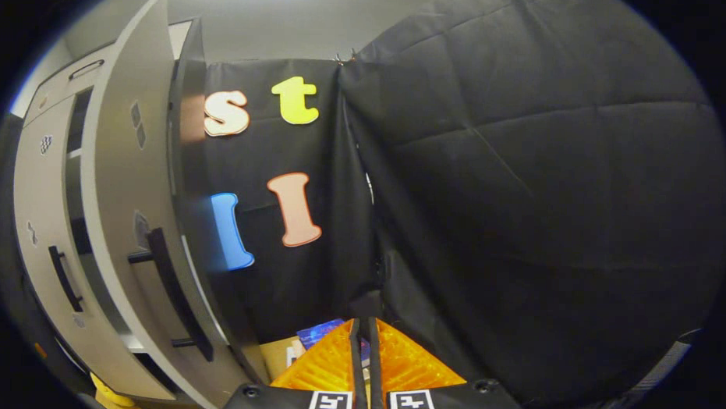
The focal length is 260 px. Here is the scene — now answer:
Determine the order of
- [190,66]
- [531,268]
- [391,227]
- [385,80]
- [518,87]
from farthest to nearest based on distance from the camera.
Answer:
[391,227] > [385,80] > [531,268] > [518,87] > [190,66]

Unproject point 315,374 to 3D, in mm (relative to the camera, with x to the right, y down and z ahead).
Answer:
(-20, 78, 78)

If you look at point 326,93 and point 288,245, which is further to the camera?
point 326,93

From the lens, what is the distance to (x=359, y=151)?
1.062 meters

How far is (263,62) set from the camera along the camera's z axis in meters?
0.892

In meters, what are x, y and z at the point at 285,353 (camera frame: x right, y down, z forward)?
(-0.285, 0.618, 0.727)

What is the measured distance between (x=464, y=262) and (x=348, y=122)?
0.820 metres

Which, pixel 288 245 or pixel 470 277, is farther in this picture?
pixel 288 245

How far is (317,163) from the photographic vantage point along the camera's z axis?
102.4 centimetres

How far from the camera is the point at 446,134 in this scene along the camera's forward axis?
65.5 cm

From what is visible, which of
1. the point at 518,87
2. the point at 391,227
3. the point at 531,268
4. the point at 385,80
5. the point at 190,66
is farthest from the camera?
the point at 391,227

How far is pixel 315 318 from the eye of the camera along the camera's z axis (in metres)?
0.974

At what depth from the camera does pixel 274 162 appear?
91.1cm

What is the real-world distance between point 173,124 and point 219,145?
0.555 meters

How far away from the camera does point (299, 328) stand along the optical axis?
0.917 meters

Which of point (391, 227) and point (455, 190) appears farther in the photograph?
point (391, 227)

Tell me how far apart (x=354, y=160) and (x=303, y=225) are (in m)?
0.383

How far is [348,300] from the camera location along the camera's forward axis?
3.417 feet

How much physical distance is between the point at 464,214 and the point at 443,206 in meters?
0.083

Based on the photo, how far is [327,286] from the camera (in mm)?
1030

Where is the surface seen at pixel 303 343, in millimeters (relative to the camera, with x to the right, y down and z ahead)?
(-185, 489, 645)

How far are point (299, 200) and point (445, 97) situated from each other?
0.674m

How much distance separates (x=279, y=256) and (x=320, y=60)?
3.498 ft
